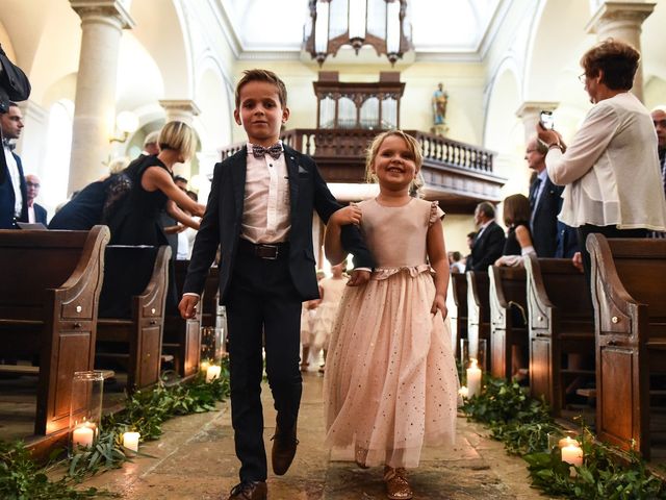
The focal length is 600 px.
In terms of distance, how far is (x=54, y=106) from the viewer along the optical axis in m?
15.3

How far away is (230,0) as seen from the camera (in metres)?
16.6

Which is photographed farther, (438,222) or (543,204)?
(543,204)

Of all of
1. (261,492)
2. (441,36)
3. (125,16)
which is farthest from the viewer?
(441,36)

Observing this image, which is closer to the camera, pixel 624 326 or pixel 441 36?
pixel 624 326

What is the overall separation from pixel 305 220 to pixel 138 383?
2.08m

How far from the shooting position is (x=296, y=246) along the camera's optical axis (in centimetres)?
229

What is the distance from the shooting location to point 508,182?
18031mm

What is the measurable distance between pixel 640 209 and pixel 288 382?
6.41 ft

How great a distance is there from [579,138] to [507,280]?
76.5 inches

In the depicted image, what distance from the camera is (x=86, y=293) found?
3027 millimetres

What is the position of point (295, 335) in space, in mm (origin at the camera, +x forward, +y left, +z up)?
(2301, 145, -329)

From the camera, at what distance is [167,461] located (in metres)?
2.78

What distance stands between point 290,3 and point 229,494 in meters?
17.9

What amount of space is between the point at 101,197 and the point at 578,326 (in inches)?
137

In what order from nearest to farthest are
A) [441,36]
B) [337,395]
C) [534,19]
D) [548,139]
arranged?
[337,395]
[548,139]
[534,19]
[441,36]

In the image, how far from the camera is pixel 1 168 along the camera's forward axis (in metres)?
3.19

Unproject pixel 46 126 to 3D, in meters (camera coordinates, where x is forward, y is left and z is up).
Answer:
(13.68, 6.53, 2.81)

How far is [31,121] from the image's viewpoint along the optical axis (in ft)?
43.1

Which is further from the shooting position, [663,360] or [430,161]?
[430,161]

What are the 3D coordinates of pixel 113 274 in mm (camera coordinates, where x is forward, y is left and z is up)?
(4219, 1538, -172)

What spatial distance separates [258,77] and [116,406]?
213cm

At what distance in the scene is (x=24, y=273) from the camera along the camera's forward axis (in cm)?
329
